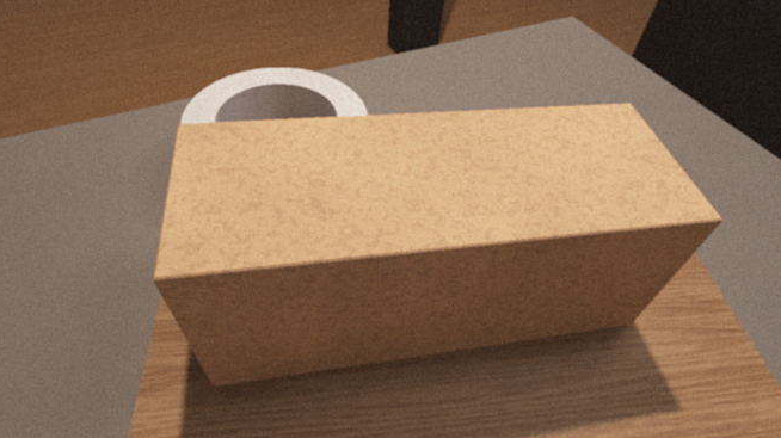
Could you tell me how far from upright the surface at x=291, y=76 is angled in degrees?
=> 90 degrees
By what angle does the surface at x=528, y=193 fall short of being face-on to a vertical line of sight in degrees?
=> 0 degrees
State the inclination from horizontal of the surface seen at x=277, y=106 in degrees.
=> 90 degrees
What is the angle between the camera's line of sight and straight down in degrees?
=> 42 degrees
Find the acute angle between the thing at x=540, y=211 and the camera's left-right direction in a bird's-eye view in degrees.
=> 10 degrees
